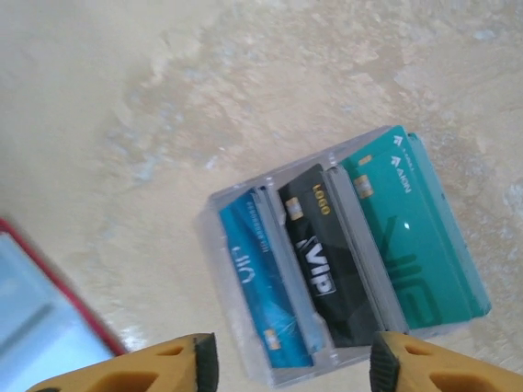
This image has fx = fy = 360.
Suppose someone pokes the teal-blue credit card located at <437, 285> so it slides left in the picture; does it go away from the centre or toward the centre of the frame?
Toward the centre.
If I put my fingers on the left side of the blue credit card located at <250, 248>, from the camera's view, are they between the blue credit card located at <250, 248> and the teal-blue credit card located at <437, 285>?
No.
